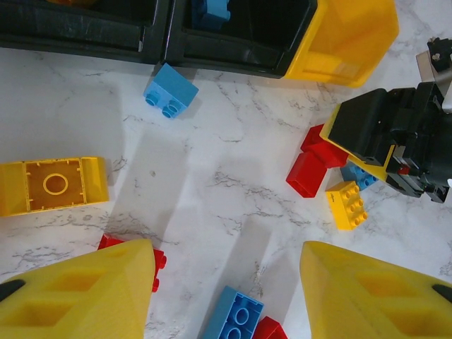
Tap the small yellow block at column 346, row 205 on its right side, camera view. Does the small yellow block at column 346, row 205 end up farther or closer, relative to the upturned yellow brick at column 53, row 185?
closer
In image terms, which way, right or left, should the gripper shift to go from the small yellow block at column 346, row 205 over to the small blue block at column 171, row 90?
left
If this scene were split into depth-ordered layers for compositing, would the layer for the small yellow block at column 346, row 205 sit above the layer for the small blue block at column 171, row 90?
no
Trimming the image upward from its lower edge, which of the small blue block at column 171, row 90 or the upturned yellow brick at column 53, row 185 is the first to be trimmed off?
the upturned yellow brick
